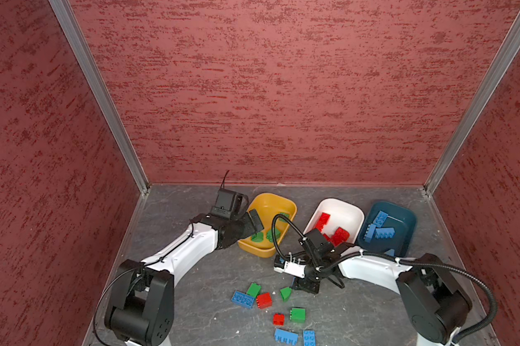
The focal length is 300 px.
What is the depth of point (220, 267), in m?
1.007
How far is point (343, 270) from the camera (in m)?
0.679
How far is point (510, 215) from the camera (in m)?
0.855
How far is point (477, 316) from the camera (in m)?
0.939
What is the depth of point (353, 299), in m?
0.931
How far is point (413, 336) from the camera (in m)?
0.862
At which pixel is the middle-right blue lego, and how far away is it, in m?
(381, 217), 1.111 m
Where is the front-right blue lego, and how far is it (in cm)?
(381, 232), 105.1 cm
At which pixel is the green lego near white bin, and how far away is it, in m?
(270, 234), 0.826 m
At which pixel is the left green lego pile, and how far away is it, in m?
(253, 289), 0.922 m
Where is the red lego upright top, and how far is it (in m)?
(340, 236), 1.050 m
